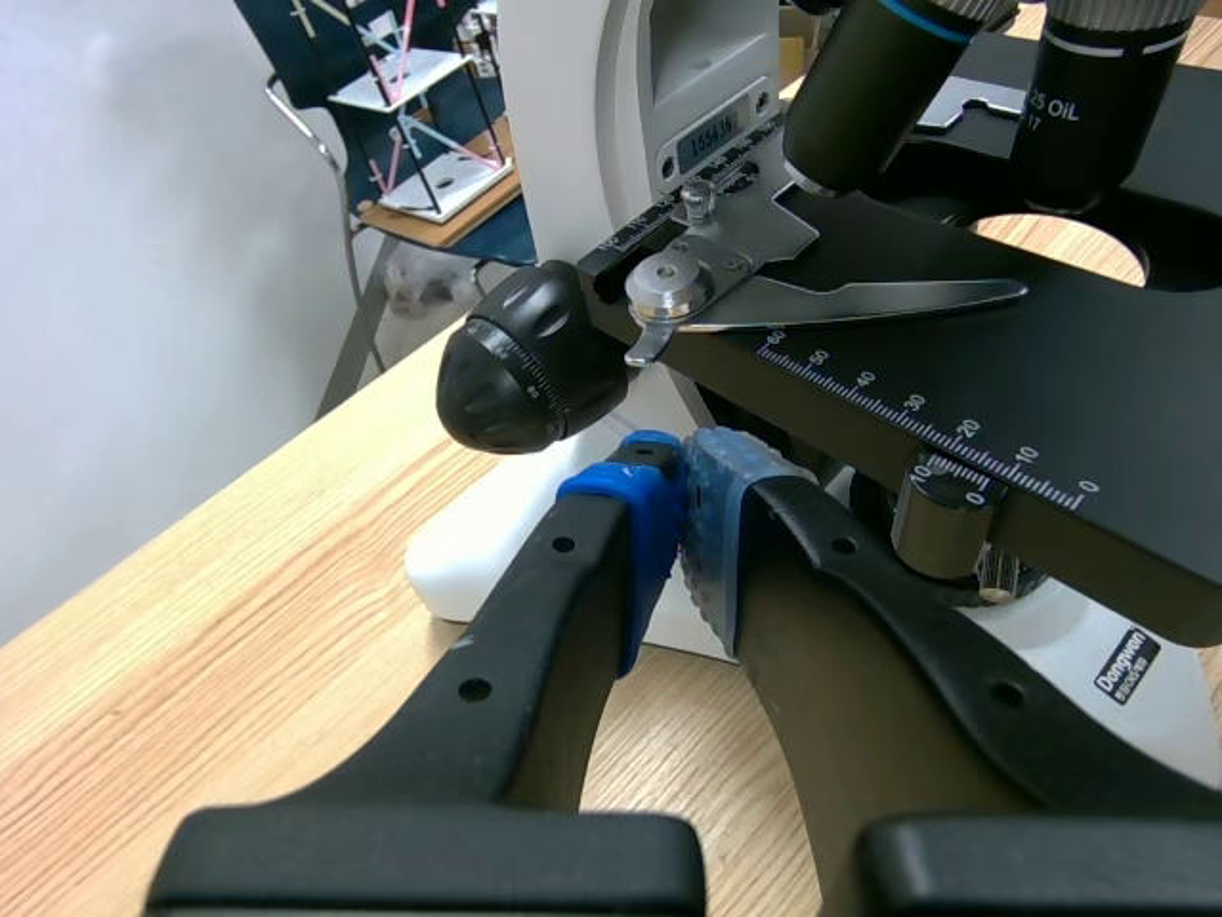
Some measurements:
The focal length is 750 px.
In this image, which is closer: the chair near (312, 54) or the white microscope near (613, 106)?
white microscope

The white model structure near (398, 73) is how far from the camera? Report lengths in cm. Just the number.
108

